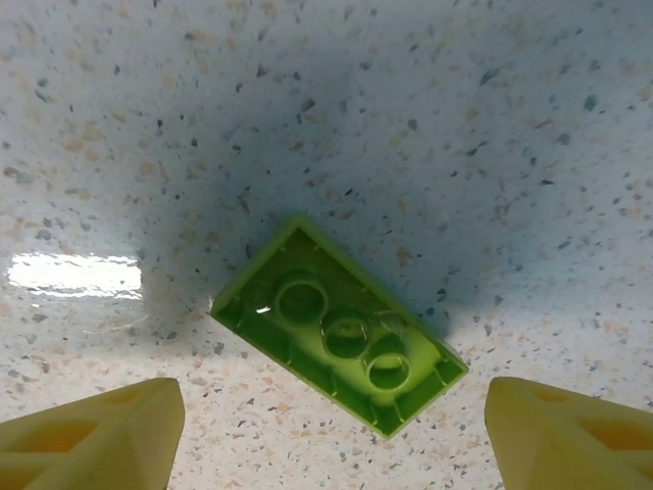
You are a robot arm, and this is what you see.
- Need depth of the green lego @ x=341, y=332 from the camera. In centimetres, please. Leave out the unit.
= 10.4
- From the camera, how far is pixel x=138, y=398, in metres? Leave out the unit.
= 0.078
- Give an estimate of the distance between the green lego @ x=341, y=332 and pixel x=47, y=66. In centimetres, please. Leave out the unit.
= 9.0
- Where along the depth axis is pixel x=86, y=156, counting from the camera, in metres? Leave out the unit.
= 0.092
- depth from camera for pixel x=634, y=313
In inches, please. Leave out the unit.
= 5.0
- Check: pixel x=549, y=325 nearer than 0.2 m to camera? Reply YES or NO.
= YES.
